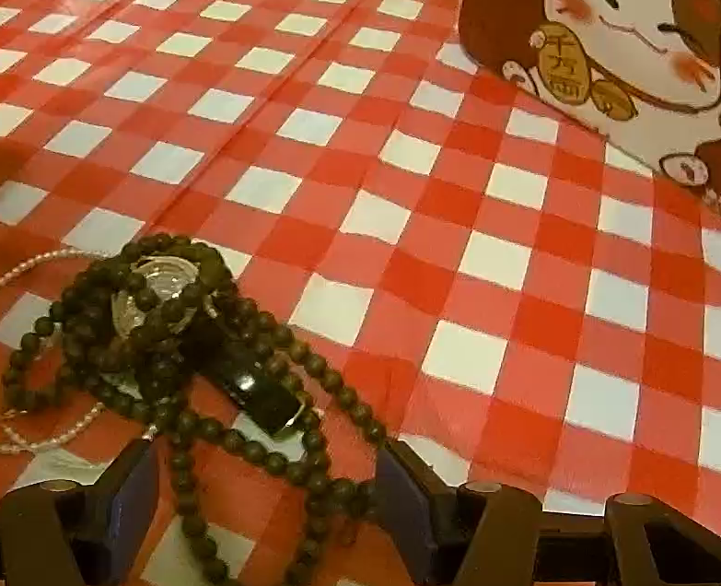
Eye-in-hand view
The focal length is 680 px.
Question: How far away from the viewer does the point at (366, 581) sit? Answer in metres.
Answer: 0.192 m

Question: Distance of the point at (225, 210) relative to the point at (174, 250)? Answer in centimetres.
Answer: 5.7 cm

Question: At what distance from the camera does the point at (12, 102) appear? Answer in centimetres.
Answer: 34.7 cm

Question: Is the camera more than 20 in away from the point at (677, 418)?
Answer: No

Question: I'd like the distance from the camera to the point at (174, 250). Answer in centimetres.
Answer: 24.2 cm

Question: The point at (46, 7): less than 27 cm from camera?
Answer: No

